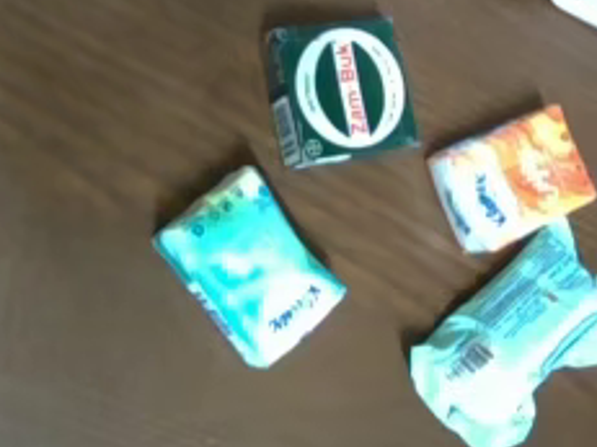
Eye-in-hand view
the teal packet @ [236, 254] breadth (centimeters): 5
